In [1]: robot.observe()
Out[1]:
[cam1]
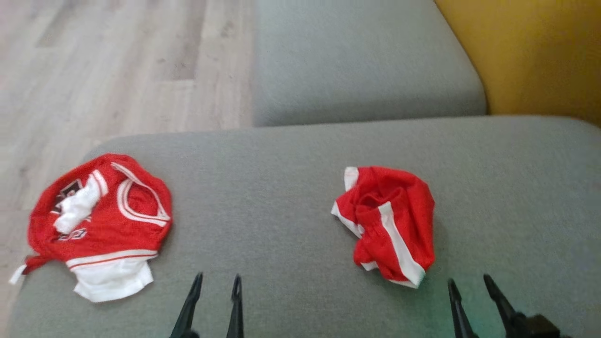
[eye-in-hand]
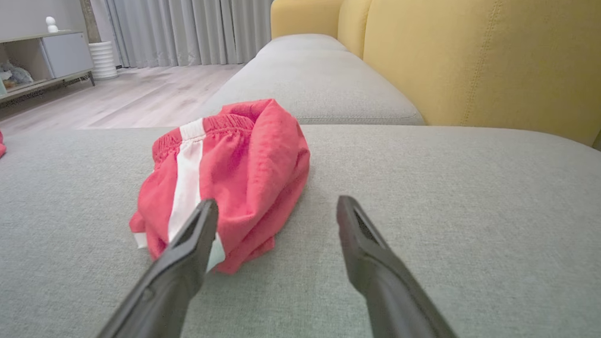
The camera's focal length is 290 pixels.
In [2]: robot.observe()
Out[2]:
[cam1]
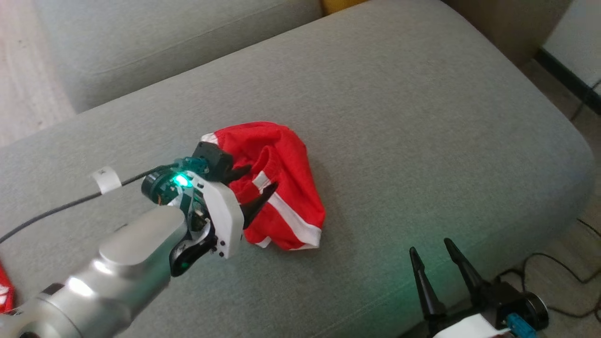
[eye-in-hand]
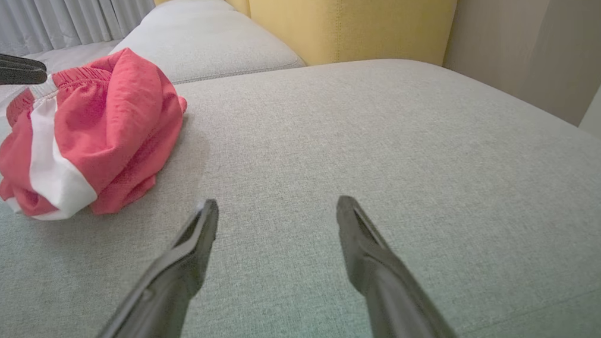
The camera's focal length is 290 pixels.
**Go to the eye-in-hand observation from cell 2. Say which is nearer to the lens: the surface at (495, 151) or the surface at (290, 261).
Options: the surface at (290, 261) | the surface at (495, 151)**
the surface at (290, 261)

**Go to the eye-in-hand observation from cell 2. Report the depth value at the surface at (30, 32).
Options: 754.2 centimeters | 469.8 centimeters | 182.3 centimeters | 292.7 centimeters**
292.7 centimeters

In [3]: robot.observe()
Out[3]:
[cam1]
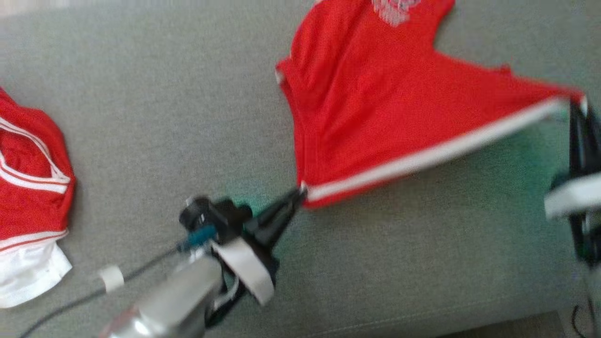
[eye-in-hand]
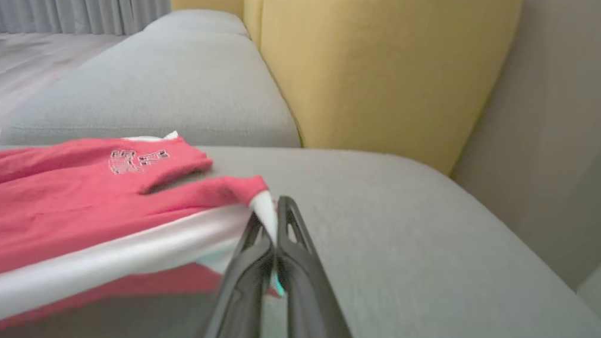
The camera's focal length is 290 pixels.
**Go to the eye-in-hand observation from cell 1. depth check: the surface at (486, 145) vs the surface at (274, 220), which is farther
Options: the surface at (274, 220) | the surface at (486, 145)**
the surface at (486, 145)

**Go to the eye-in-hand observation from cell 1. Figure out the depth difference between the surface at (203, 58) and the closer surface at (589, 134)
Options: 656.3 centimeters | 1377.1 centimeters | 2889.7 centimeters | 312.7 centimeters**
312.7 centimeters

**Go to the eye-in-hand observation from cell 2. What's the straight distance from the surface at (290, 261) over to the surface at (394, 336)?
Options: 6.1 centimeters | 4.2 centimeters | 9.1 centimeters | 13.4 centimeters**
13.4 centimeters

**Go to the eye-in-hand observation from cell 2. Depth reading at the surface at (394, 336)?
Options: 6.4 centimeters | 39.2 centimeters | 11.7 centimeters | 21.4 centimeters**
6.4 centimeters

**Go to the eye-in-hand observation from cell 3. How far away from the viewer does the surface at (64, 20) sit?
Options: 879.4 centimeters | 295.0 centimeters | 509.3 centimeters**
295.0 centimeters

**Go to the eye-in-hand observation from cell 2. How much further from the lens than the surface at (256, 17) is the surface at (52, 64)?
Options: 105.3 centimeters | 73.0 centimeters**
105.3 centimeters

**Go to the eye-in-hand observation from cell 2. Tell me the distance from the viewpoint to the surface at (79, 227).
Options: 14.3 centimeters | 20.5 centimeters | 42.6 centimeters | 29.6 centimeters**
20.5 centimeters

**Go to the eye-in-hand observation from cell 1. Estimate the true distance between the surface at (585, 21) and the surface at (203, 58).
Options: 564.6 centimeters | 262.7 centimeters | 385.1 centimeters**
385.1 centimeters

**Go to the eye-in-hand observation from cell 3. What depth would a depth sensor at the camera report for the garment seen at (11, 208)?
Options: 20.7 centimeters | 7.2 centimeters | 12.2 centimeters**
20.7 centimeters

